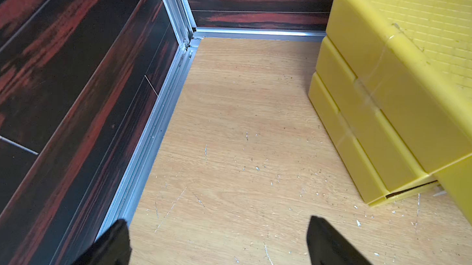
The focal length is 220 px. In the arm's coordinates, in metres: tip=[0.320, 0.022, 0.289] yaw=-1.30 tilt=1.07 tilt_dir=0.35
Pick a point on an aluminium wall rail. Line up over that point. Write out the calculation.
Aluminium wall rail: at (152, 137)
Going straight down, the gripper lands at: (243, 253)
Offset right in the picture ≈ -0.182 m
Offset up in the picture ≈ 0.202 m
Picture right, in the arm's axes = (cos(yaw), sin(yaw)) = (cos(-1.30), sin(-1.30)) = (0.267, -0.964)
Picture up, in the arm's axes = (-sin(yaw), cos(yaw)) = (0.964, 0.267)
Move = offset right × picture right + offset up × picture up = -0.182 × (0.267, -0.964) + 0.202 × (0.964, 0.267) = (0.146, 0.229) m
Target = tip + move = (0.320, 0.022) + (0.146, 0.229) = (0.466, 0.251) m
Length of the move = √(0.146² + 0.229²) = 0.272 m
Lined up already (within 0.02 m)? 0.272 ≥ 0.02, so no
